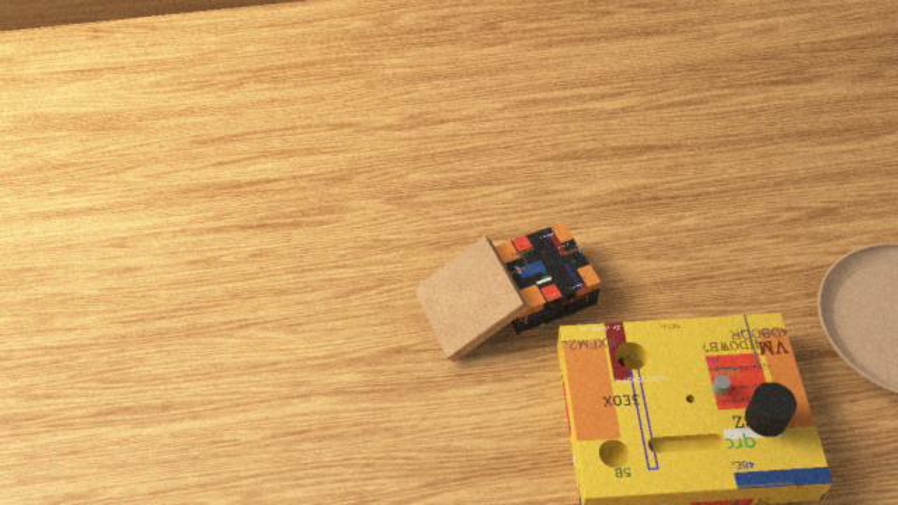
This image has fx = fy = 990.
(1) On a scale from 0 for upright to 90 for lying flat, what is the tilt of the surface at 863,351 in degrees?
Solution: 90
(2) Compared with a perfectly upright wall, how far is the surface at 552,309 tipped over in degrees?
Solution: 0
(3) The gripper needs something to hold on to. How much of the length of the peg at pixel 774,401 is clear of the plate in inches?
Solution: 1.0
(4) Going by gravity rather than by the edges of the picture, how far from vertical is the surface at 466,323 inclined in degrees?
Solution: 59
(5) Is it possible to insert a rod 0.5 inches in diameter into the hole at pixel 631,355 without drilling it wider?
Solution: Yes
